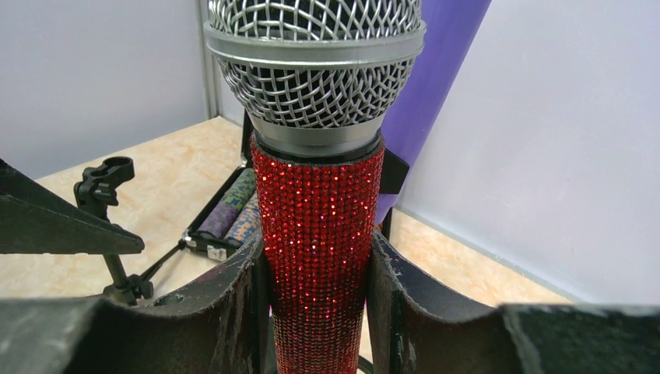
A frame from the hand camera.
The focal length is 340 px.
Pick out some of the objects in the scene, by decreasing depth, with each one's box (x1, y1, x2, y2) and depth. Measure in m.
- black open case: [182, 112, 392, 261]; 0.481 m
- black microphone stand: [74, 157, 183, 305]; 0.317 m
- purple cylinder: [376, 0, 490, 223]; 0.170 m
- glittery microphone sleeve: [204, 0, 426, 374]; 0.068 m

